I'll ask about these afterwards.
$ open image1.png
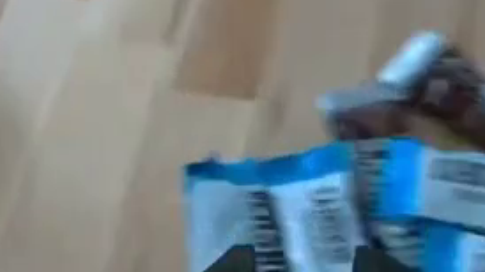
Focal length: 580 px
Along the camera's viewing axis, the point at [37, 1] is 11.4 inches out.
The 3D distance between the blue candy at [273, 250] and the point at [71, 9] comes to 6.3 inches.
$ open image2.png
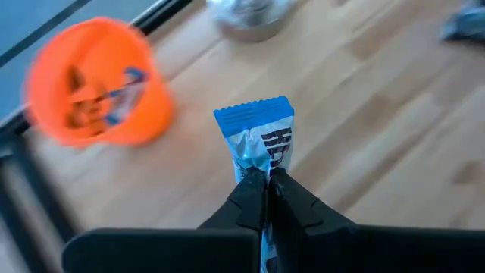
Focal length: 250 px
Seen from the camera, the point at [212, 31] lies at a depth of 15.8 inches.
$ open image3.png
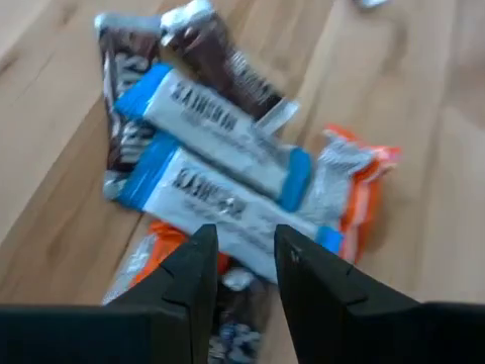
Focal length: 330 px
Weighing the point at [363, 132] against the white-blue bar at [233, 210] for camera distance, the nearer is the white-blue bar at [233, 210].
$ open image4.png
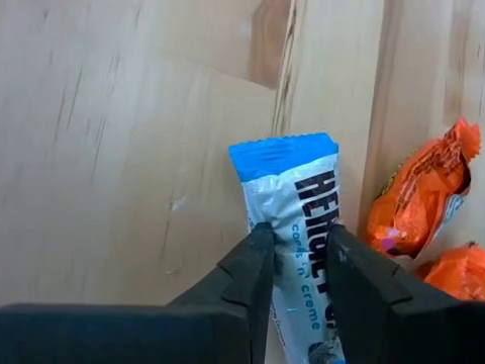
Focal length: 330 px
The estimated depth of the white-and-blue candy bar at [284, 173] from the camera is 3.8 inches.
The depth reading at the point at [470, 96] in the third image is 9.2 inches.
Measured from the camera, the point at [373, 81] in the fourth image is 5.3 inches away.
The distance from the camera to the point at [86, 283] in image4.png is 3.7 inches.
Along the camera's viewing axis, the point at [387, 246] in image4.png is 4.6 inches out.
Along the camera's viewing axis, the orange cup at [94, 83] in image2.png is 13.3 inches out.
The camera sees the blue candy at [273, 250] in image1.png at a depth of 8.0 inches.
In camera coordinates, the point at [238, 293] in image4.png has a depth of 2.5 inches.
